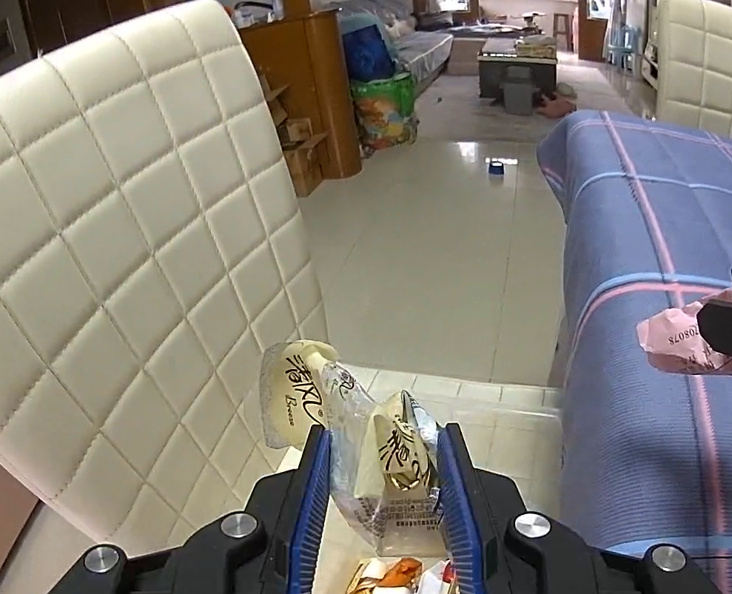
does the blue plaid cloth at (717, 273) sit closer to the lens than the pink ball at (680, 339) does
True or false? false
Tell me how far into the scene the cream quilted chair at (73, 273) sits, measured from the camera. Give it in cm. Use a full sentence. Looking through the camera, the cream quilted chair at (73, 273) is about 26.3 centimetres away.
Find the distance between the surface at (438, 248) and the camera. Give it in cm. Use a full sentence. The distance from the camera to the surface at (438, 248) is 169.0 centimetres.
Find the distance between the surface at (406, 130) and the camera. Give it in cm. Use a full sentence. Relative to the camera, the surface at (406, 130) sits at a depth of 255.0 centimetres.
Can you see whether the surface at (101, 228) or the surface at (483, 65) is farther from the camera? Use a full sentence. Out of the surface at (101, 228) and the surface at (483, 65), the one further from the camera is the surface at (483, 65).
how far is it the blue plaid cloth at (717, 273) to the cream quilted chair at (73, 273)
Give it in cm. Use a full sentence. The direct distance between the blue plaid cloth at (717, 273) and the cream quilted chair at (73, 273) works out to 42.9 centimetres.
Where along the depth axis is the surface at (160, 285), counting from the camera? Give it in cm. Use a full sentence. The distance between the camera and the surface at (160, 285) comes out to 33.9 centimetres.
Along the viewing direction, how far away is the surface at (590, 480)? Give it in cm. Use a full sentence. The distance from the camera to the surface at (590, 480) is 18.4 centimetres.
